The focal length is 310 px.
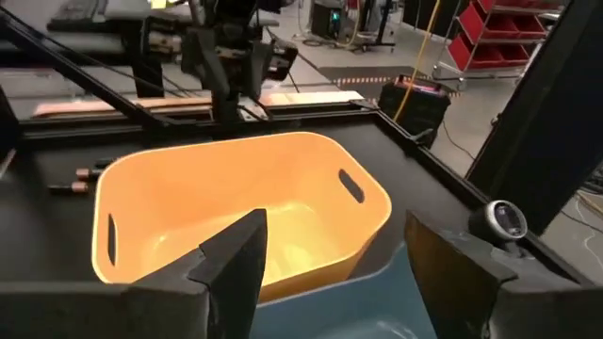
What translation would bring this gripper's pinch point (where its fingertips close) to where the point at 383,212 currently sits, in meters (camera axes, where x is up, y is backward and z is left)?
(-0.024, -0.208, -0.071)

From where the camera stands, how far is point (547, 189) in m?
1.302

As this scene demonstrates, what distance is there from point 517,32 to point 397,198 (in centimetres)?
431.1

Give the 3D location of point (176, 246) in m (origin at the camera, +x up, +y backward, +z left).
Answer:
(-0.095, -0.385, 0.163)

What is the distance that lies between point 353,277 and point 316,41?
5.002 m

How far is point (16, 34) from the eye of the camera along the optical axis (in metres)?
0.430

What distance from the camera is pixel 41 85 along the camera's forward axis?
201.7 cm

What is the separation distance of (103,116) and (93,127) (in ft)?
0.108

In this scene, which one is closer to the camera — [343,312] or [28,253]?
[343,312]

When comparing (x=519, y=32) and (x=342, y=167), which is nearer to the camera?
(x=342, y=167)

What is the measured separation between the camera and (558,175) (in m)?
1.254

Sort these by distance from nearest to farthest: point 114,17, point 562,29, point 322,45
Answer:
point 114,17, point 562,29, point 322,45

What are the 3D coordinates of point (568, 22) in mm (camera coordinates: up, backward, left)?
(542, -1096, -953)

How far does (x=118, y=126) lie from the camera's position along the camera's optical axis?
0.572m

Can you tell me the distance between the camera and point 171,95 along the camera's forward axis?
777 millimetres

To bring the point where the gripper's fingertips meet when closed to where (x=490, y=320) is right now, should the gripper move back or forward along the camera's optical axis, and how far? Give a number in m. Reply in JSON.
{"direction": "back", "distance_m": 0.046}

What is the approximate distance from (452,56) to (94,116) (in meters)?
4.432

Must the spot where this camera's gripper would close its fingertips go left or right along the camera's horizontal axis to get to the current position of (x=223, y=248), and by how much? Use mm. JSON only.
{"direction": "left", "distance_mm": 30}

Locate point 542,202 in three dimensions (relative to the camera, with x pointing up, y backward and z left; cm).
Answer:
(-14.0, -134.9, -105.9)

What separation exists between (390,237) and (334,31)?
5.163m

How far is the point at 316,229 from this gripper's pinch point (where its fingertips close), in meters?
0.333

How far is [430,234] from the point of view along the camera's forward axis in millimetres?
86

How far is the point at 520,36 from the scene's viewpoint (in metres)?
3.708

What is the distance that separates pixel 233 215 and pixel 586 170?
149.3 cm

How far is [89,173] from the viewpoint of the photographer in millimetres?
465

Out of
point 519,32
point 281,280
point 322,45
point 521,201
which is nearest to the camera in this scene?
point 281,280

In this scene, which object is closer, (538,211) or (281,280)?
(281,280)
